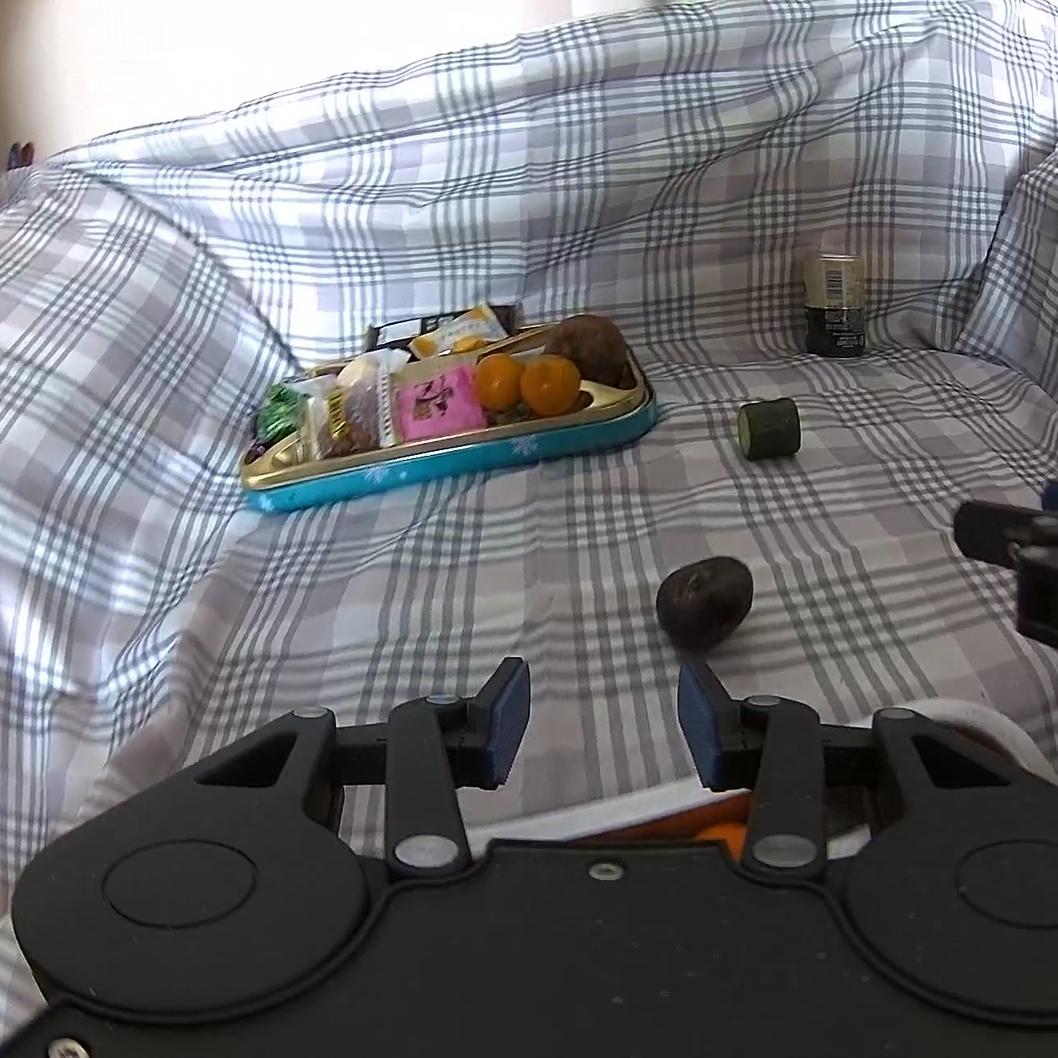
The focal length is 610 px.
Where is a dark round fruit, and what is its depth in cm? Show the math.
Position in the image: (703, 602)
Opposite edges: (664, 631), (748, 568)
Span in the image = √((748 − 664)² + (631 − 568)²) = 105 px
Physical span ≈ 4.5 cm
Distance from the camera = focal length × physical span / span in the image = 610 × 4.5 / 105 = 26.1 cm
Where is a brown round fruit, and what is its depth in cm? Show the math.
Position in the image: (587, 349)
Opposite edges: (548, 335), (628, 357)
Span in the image = √((628 − 548)² + (357 − 335)²) = 83 px
Physical span ≈ 6.1 cm
Distance from the camera = focal length × physical span / span in the image = 610 × 6.1 / 83 = 44.8 cm
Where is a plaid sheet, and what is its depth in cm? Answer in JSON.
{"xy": [194, 406], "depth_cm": 40.8}
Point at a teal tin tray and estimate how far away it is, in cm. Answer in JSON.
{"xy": [439, 472], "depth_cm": 38.8}
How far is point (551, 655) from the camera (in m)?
0.27
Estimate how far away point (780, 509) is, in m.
0.34
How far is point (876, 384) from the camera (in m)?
0.46
